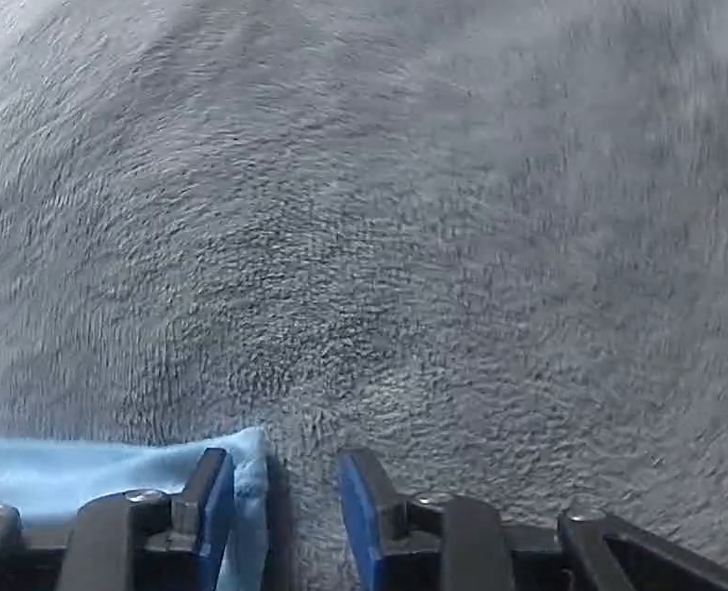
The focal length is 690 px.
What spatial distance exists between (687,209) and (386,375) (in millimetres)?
93

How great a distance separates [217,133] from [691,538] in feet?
0.663

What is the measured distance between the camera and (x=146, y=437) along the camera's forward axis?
19.5 centimetres

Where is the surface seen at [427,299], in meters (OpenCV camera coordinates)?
(0.017, 0.001, 0.187)

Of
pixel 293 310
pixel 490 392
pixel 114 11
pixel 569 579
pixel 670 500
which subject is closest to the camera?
pixel 569 579

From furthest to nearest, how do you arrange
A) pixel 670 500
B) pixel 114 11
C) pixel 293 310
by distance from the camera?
pixel 114 11 > pixel 293 310 > pixel 670 500

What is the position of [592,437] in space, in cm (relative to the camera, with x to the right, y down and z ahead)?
(5.4, 3.3, 15.6)

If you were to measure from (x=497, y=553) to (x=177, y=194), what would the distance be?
7.52 inches

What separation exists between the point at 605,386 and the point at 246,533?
95 mm

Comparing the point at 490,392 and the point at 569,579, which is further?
the point at 490,392

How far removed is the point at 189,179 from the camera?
24.0 centimetres

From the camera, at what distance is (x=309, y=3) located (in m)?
0.266

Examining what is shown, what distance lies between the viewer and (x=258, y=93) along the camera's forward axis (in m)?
0.248

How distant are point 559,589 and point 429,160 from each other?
0.480ft

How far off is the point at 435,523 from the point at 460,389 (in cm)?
7.7

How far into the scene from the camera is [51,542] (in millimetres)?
81

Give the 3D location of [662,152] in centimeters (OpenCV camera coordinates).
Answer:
(8.6, -4.1, 18.3)

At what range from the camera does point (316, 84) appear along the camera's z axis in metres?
0.241

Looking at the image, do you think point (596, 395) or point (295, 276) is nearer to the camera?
point (596, 395)

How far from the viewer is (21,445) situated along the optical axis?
0.201 metres

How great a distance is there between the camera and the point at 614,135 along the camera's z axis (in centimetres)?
19.1

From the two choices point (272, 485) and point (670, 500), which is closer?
point (670, 500)

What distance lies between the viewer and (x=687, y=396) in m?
0.152
